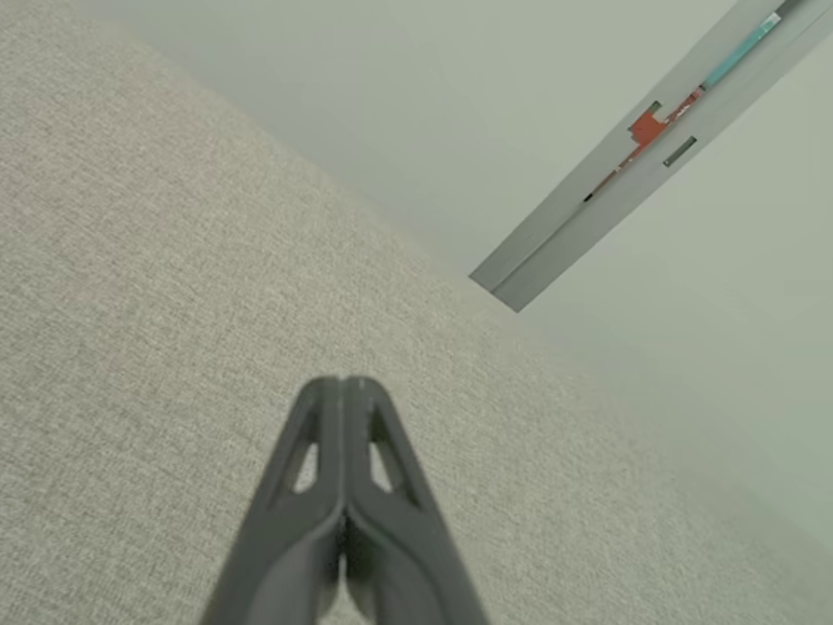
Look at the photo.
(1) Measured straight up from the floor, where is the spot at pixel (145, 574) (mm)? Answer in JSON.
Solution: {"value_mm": 0}
